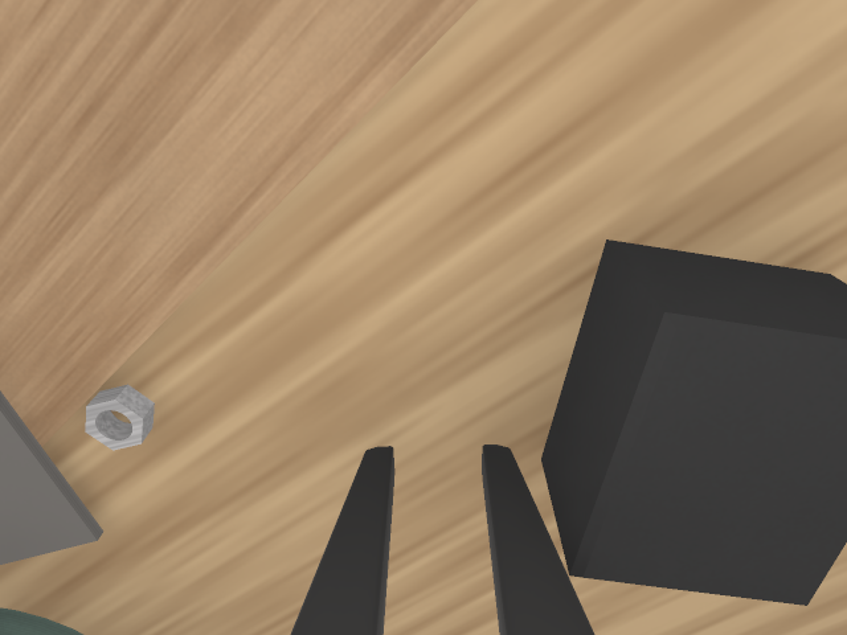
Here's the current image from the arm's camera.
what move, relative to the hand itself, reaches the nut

6cm to the left, 0cm up and 0cm forward.

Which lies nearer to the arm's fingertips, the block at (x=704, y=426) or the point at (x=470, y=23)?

The block at (x=704, y=426) — that one's closer.

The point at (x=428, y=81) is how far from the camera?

Estimated at 8cm.

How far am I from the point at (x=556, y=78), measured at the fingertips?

7cm, roughly.

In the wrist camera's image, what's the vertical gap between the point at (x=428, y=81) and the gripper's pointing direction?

Target offset 6cm up.

